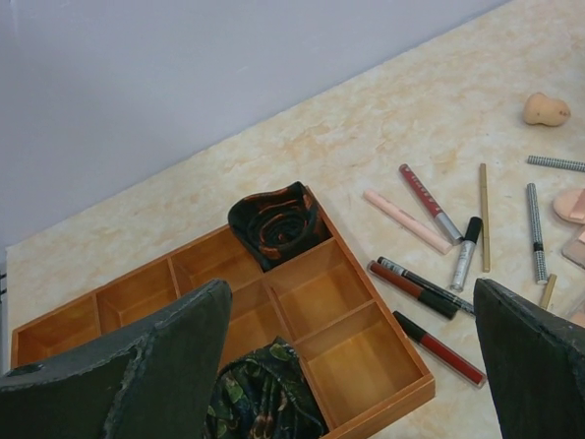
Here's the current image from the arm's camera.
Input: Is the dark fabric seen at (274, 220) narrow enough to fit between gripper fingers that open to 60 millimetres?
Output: no
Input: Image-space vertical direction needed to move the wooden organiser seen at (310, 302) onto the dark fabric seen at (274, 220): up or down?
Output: up
